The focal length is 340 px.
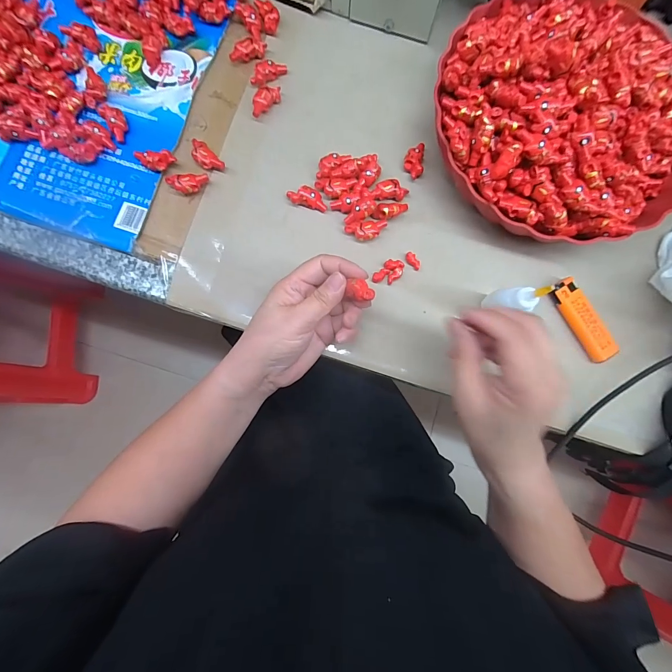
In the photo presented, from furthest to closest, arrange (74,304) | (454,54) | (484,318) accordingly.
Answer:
(74,304) → (454,54) → (484,318)

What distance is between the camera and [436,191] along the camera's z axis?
33.2 cm

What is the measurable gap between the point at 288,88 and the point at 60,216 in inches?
10.00

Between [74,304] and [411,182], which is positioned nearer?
[411,182]

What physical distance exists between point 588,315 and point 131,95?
485 millimetres

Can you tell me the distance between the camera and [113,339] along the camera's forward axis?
1063 millimetres

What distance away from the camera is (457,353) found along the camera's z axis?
0.786 ft

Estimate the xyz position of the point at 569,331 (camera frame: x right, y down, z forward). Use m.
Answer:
(0.219, -0.004, 0.315)

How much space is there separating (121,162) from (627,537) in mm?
1322

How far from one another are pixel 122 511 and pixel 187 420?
0.271ft

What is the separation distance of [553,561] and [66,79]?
61.3 cm

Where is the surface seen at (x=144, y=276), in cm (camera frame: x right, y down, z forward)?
(-18.2, -5.7, 31.9)

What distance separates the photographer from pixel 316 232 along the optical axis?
0.32 m

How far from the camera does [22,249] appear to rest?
32.0 centimetres

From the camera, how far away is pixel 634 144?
0.27 m

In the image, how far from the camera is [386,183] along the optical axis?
0.32 meters

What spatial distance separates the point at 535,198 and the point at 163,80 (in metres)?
0.37

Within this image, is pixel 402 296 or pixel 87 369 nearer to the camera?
pixel 402 296

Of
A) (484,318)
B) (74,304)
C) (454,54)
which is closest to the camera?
(484,318)

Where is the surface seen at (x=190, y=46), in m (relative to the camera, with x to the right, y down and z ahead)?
(-0.149, -0.295, 0.342)

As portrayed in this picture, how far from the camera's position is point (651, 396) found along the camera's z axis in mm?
313

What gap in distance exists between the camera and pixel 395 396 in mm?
450

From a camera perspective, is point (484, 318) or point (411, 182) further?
point (411, 182)
